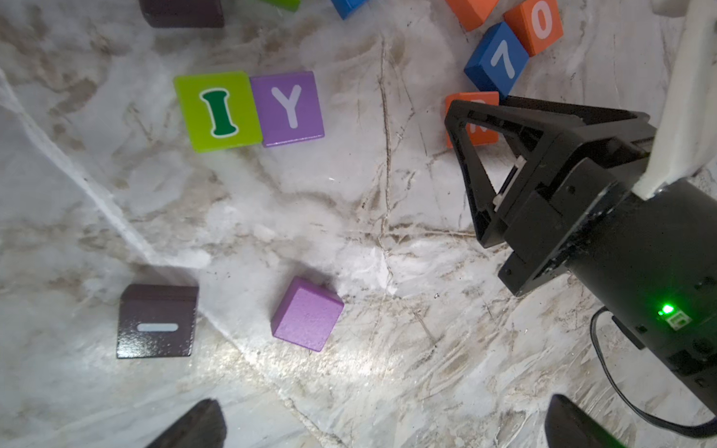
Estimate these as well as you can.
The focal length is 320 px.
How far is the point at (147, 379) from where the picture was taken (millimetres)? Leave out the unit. 174
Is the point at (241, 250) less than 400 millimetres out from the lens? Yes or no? yes
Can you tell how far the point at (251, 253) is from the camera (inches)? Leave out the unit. 7.0
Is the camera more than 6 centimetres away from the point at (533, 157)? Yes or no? yes
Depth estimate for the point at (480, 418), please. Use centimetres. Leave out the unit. 26.6
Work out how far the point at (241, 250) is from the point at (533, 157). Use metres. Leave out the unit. 0.147
